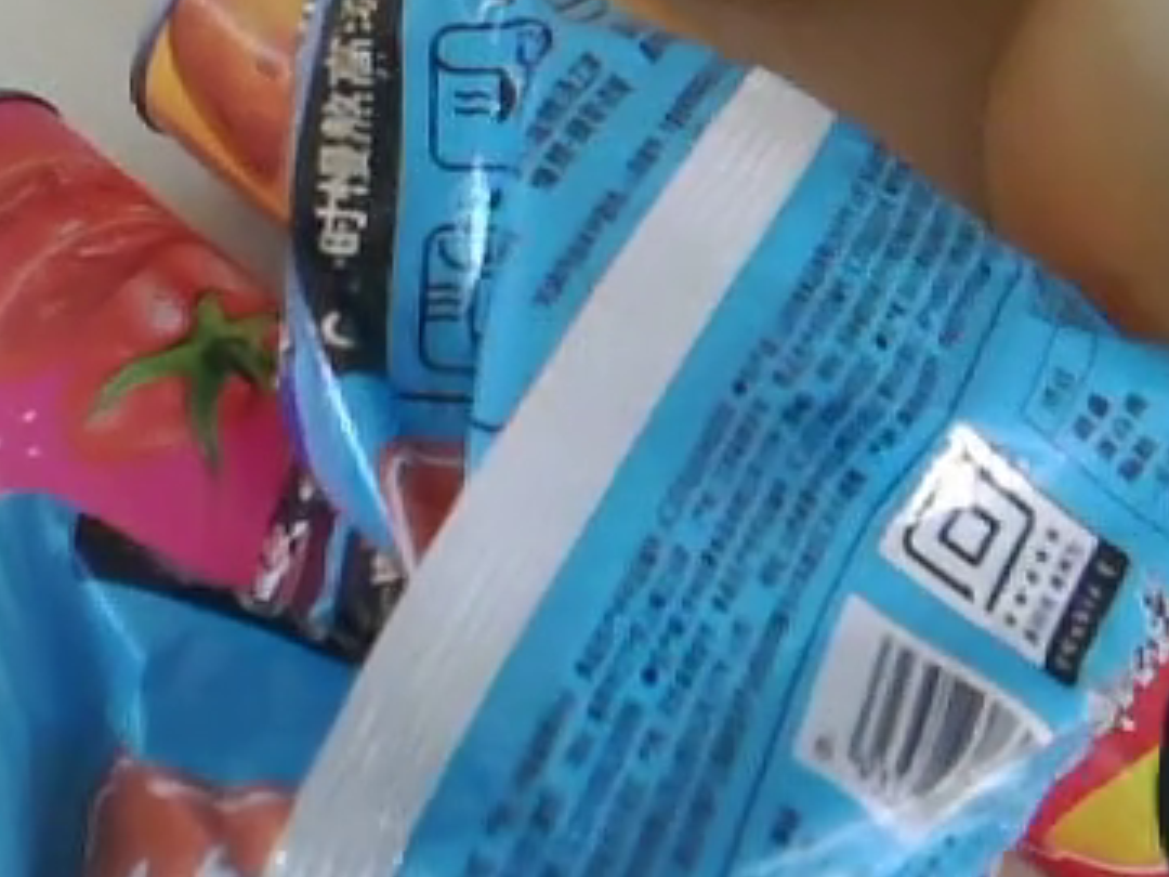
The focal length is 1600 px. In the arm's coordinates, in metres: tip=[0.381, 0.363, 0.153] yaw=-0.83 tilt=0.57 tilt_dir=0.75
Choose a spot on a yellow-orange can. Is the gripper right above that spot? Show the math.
Yellow-orange can: pixel (212, 79)
Going straight down, the gripper lands at: (540, 642)
Gap right in the picture: about -0.048 m
Gap up in the picture: about 0.076 m
Picture right, in the arm's axes = (cos(yaw), sin(yaw)) = (cos(-0.83), sin(-0.83)) = (0.675, -0.738)
Picture up, in the arm's axes = (-sin(yaw), cos(yaw)) = (0.738, 0.675)
Move = gap right * picture right + gap up * picture up = -0.048 * (0.675, -0.738) + 0.076 * (0.738, 0.675) = (0.024, 0.087) m
Goal = tip + move = (0.381, 0.363) + (0.024, 0.087) = (0.405, 0.450) m
Length of the move = sqrt(0.024^2 + 0.087^2) = 0.090 m
Lined up (within 0.02 m)? 0.090 >= 0.02, so no
